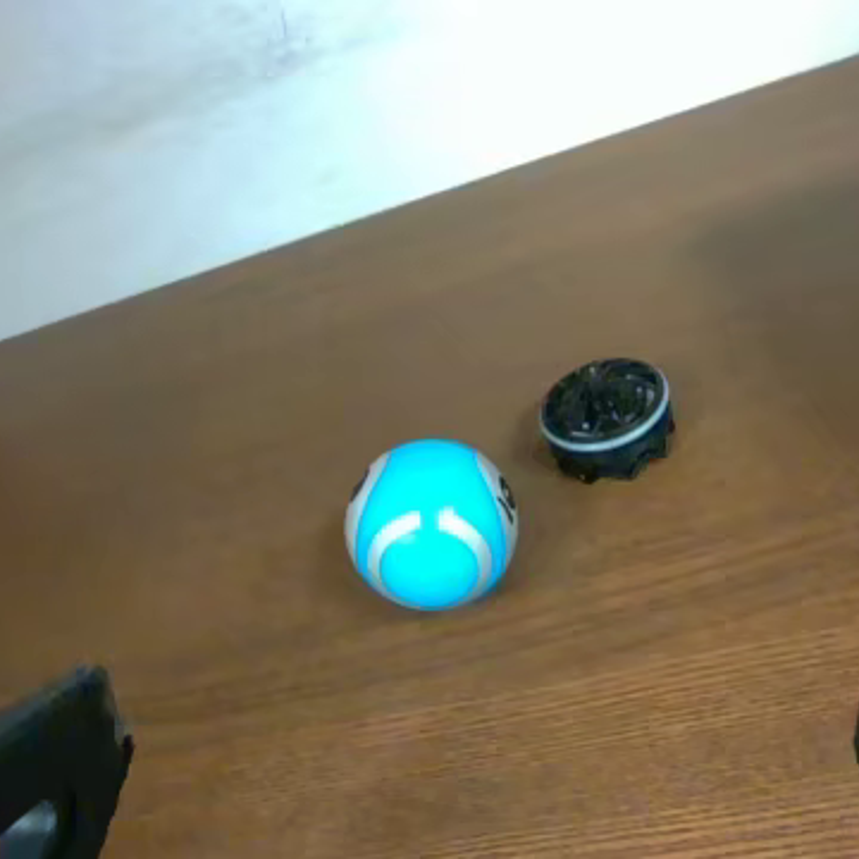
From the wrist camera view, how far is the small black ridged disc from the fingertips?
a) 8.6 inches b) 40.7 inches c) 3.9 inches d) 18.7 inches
a
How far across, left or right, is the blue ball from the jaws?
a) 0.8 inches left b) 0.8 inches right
a
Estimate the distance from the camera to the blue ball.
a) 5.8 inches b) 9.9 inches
b
